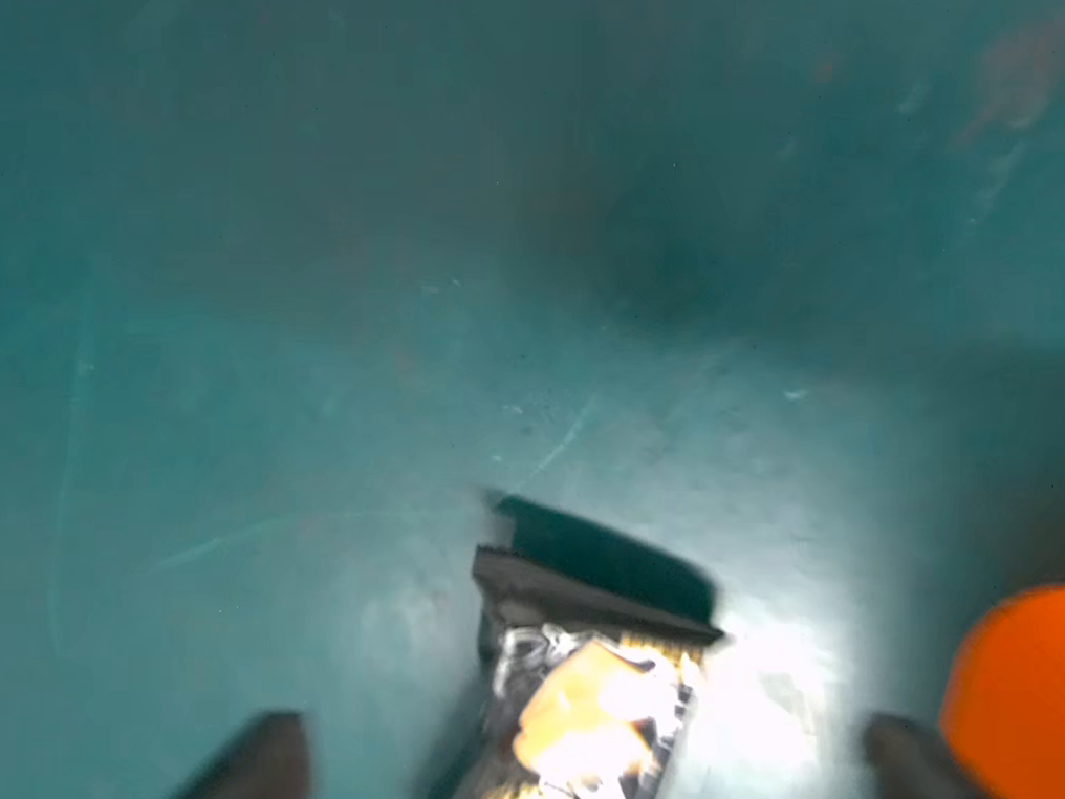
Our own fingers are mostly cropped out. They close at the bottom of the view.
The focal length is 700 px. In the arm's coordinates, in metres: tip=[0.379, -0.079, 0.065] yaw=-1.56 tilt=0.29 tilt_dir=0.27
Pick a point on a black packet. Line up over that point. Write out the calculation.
Black packet: pixel (593, 662)
Going straight down, the gripper lands at: (608, 596)
Gap right in the picture ≈ -0.003 m
Gap up in the picture ≈ -0.011 m
Picture right, in the arm's axes = (cos(yaw), sin(yaw)) = (cos(-1.56), sin(-1.56)) = (0.011, -1.000)
Picture up, in the arm's axes = (-sin(yaw), cos(yaw)) = (1.000, 0.011)
Move = gap right * picture right + gap up * picture up = -0.003 * (0.011, -1.000) + (-0.011) * (1.000, 0.011) = (-0.011, 0.003) m
Goal = tip + move = (0.379, -0.079) + (-0.011, 0.003) = (0.368, -0.076) m
Distance to move = sqrt((-0.011)^2 + 0.003^2) = 0.011 m
Lined up to begin with (within 0.02 m)? 0.011 < 0.02, so yes
